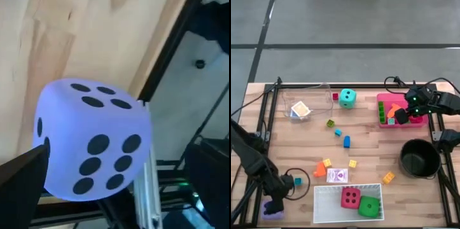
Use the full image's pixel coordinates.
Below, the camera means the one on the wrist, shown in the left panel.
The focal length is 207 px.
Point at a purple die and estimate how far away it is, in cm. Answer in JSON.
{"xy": [92, 149], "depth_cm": 13.6}
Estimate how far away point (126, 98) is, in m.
0.17
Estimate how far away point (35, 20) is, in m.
0.15
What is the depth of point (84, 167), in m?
0.14
